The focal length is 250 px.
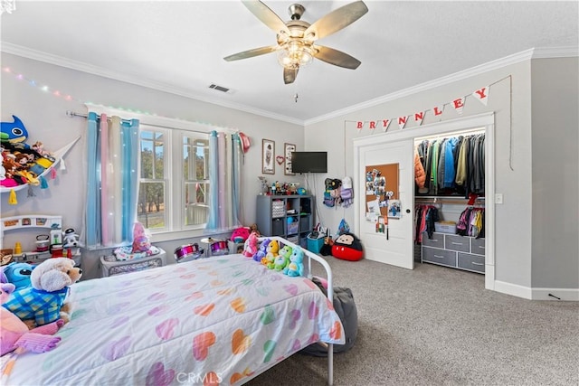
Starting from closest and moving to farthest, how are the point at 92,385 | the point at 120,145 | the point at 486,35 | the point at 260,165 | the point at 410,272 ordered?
the point at 92,385, the point at 486,35, the point at 120,145, the point at 410,272, the point at 260,165

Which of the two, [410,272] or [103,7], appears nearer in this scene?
[103,7]

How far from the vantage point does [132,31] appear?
2.20 m

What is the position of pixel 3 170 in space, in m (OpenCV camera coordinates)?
(-2.52, -0.20, 2.18)

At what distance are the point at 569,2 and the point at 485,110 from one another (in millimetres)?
1159

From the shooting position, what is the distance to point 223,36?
229cm

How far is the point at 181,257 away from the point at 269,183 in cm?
193

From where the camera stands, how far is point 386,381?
1571 millimetres

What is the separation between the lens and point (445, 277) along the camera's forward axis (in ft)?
11.1

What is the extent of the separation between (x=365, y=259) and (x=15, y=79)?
16.1 ft

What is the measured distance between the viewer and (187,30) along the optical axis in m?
2.20

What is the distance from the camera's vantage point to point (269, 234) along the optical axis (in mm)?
4043

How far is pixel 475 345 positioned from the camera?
1.92 metres

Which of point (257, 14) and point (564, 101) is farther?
point (564, 101)

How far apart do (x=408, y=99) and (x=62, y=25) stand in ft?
13.1

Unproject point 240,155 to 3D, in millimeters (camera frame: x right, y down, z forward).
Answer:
(-812, -611, 4066)

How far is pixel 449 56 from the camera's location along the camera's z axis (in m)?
2.68

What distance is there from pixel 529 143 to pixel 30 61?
5.29 metres

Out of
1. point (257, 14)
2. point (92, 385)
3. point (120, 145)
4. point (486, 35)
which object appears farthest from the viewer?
point (120, 145)

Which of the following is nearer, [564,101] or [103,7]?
[103,7]

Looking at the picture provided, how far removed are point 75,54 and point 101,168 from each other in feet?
3.90

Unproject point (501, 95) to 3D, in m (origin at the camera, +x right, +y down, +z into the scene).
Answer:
(2.44, -1.12, 2.84)

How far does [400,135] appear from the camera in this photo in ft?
12.2
